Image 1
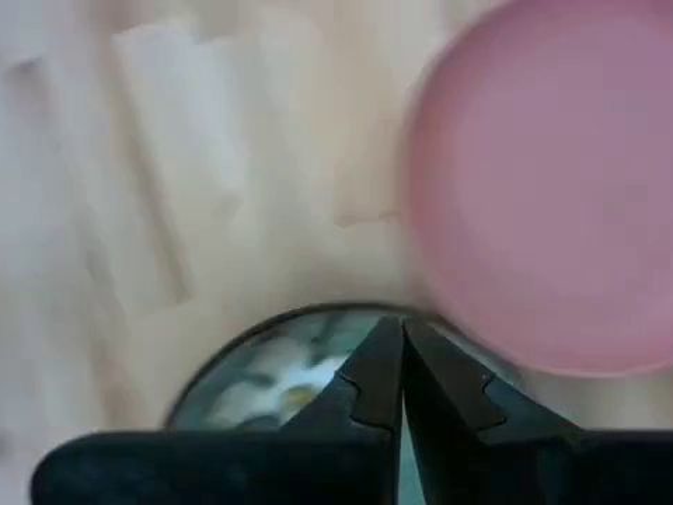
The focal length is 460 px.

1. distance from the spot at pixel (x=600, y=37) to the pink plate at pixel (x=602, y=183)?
~3.1 inches
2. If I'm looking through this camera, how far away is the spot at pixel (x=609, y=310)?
~9.6 inches
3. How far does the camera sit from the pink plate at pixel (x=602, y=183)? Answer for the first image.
~9.6 inches
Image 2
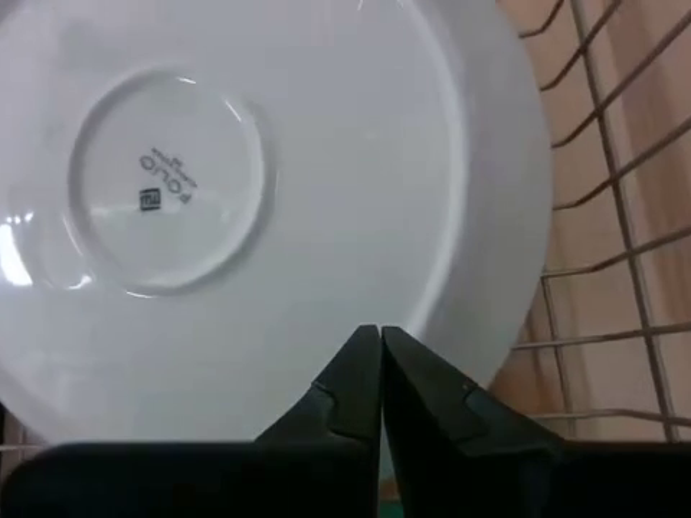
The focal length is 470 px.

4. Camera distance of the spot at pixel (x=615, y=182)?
~7.7 inches
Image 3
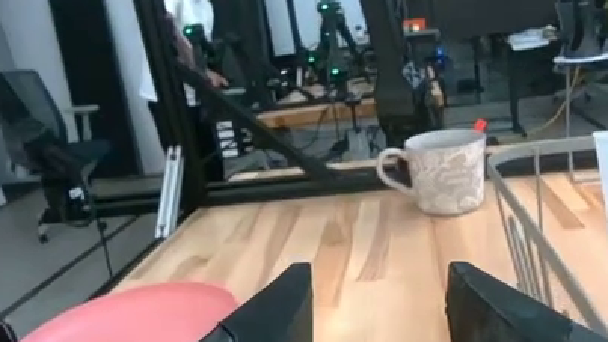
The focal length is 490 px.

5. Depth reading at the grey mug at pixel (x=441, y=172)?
~23.5 inches
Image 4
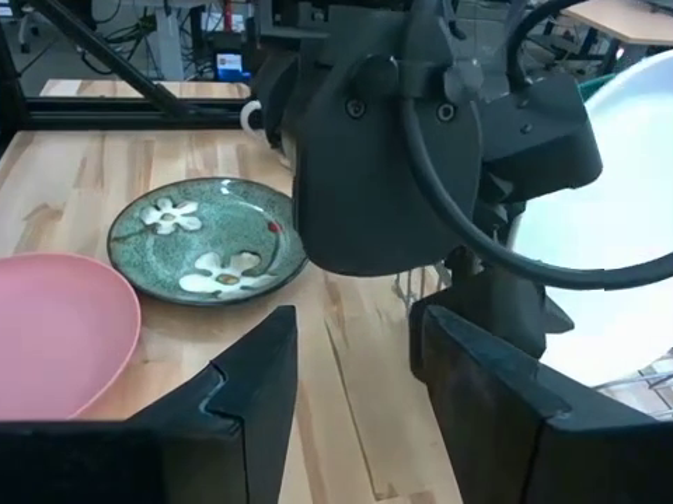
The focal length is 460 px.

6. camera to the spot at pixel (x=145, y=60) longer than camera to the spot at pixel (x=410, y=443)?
Yep
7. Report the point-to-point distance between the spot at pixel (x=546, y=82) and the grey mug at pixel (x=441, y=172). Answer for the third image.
~152.1 inches
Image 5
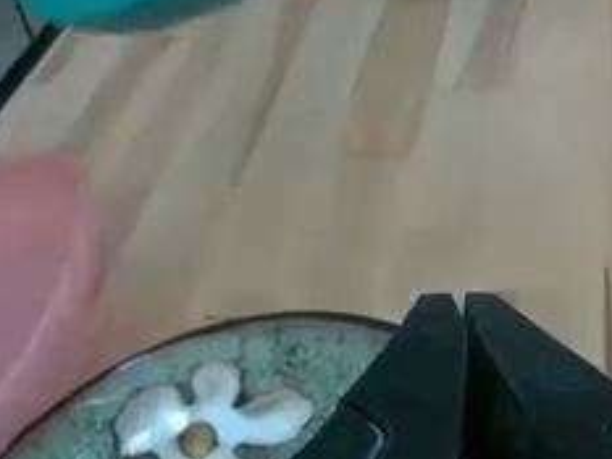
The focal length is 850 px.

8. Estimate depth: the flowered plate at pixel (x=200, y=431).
~11.8 inches
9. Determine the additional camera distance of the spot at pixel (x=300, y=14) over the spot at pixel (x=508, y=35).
~3.2 inches
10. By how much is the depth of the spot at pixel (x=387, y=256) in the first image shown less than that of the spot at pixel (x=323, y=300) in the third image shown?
8.6 inches
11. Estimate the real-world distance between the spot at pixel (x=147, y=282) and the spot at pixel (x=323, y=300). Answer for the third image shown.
~9.0 inches
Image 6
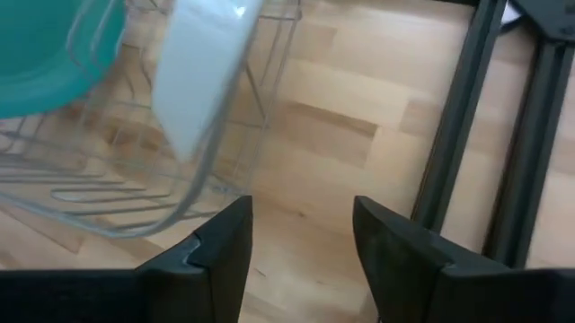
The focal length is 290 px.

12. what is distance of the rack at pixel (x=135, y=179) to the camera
~11.5 inches
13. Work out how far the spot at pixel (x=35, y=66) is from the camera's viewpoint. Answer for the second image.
~6.0 inches
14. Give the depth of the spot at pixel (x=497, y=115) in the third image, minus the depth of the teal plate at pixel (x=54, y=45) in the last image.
149.5 inches
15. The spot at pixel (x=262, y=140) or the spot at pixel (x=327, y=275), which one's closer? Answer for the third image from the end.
The spot at pixel (x=327, y=275)
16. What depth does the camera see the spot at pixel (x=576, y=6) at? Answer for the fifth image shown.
~17.7 inches
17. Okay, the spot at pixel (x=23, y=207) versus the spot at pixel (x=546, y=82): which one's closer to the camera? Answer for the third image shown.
The spot at pixel (x=546, y=82)
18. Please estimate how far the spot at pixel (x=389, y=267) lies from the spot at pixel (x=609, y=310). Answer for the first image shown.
~4.9 inches
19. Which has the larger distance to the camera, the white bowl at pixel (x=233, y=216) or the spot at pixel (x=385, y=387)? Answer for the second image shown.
The white bowl at pixel (x=233, y=216)
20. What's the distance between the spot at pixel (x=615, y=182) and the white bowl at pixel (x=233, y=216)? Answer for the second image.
~6.3 inches
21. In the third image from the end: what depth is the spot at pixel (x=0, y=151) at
~23.6 inches
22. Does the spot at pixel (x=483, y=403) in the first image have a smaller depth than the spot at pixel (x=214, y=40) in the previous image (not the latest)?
Yep
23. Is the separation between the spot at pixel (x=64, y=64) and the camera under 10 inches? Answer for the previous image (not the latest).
Nope
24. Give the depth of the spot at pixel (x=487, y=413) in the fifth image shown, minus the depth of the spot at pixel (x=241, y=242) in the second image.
-1.8 inches
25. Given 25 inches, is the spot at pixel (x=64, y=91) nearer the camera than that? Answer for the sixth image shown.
Yep
